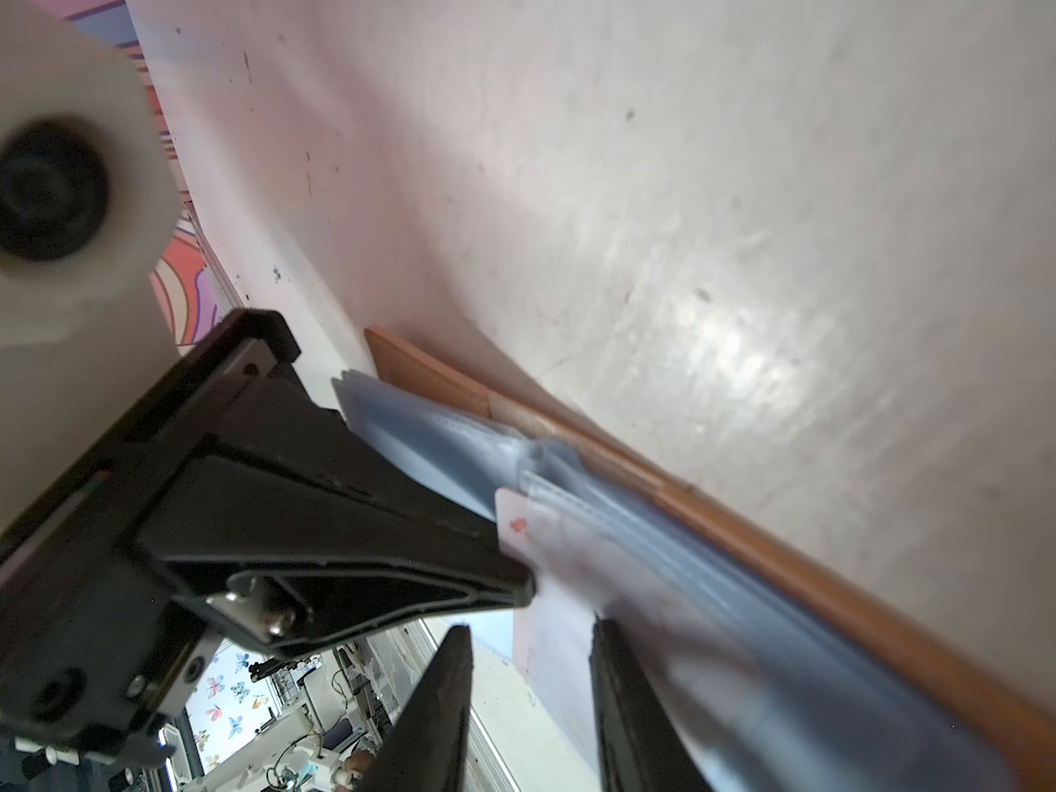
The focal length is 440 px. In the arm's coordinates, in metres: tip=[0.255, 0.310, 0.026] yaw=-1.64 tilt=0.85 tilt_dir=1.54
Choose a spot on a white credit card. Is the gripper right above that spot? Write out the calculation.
White credit card: at (528, 542)
Where the gripper would land: (576, 616)
Offset right in the picture ≈ -0.013 m
Offset up in the picture ≈ 0.013 m
Picture right, in the arm's axes = (cos(yaw), sin(yaw)) = (cos(-1.64), sin(-1.64)) = (-0.069, -0.998)
Picture up, in the arm's axes = (-sin(yaw), cos(yaw)) = (0.998, -0.069)
Move = offset right × picture right + offset up × picture up = -0.013 × (-0.069, -0.998) + 0.013 × (0.998, -0.069) = (0.014, 0.012) m
New position = tip + move = (0.255, 0.310) + (0.014, 0.012) = (0.269, 0.322) m
Length of the move = √(0.014² + 0.012²) = 0.018 m
Lined up (within 0.02 m)? 0.018 < 0.02, so yes
